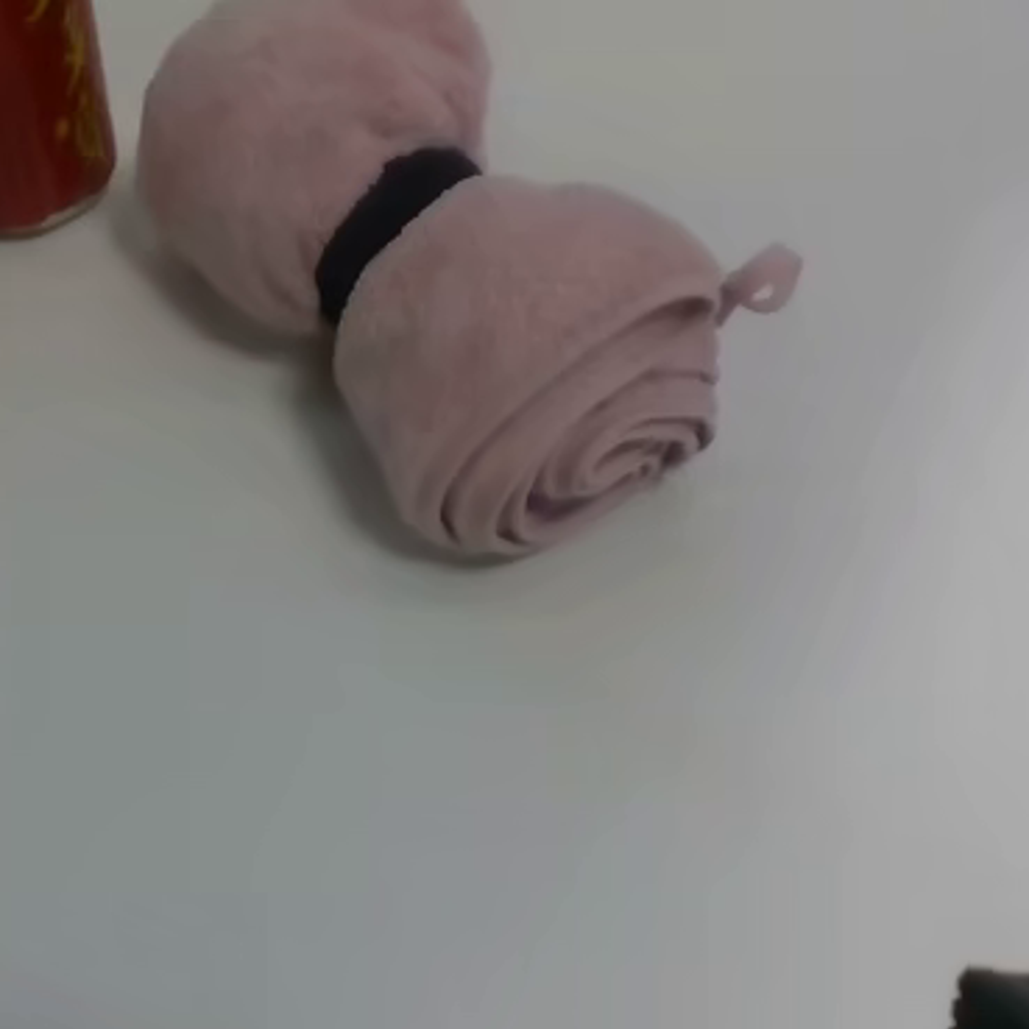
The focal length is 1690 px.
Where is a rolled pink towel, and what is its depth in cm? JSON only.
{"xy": [450, 308], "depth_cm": 39.8}
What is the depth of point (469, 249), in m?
0.397
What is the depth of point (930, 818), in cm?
39.2
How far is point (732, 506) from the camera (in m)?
0.452
